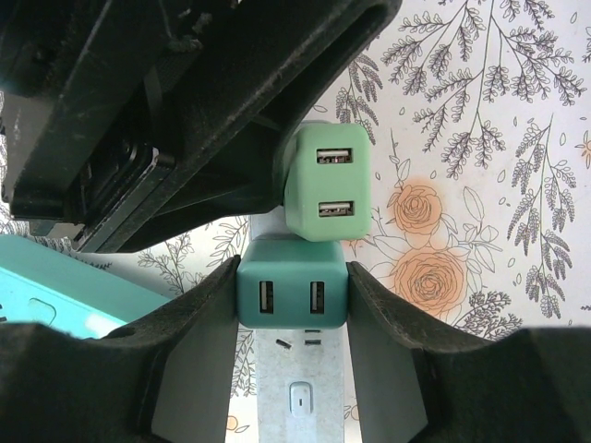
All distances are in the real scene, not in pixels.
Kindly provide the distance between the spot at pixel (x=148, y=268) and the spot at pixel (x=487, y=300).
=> ~7.5 inches
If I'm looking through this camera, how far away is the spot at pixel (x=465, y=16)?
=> ~7.4 inches
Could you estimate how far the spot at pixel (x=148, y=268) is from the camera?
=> ~8.0 inches
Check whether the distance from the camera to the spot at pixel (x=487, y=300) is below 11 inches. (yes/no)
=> Yes
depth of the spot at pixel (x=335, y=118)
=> ~7.6 inches
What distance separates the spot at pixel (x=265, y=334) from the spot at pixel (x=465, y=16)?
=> ~7.6 inches
